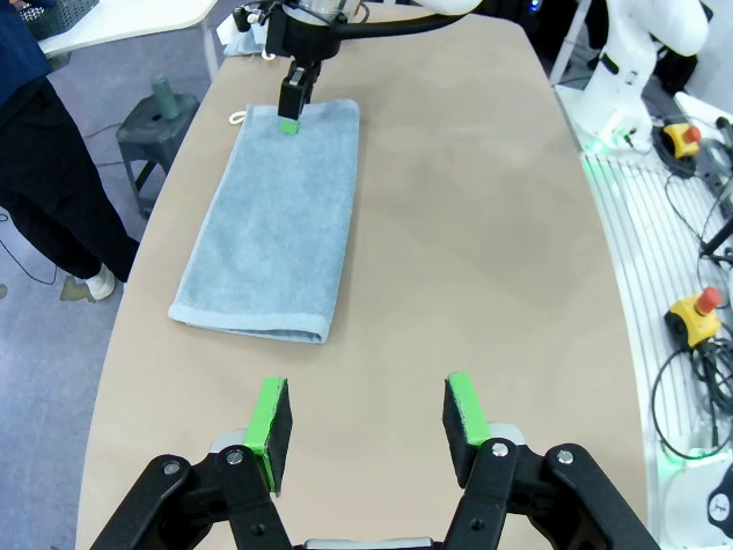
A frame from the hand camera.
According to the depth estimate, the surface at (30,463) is 103.8 centimetres from the camera.
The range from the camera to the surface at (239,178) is 52.0 centimetres.
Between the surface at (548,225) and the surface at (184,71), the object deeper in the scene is the surface at (184,71).
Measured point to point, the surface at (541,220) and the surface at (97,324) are 148.5 centimetres apart.
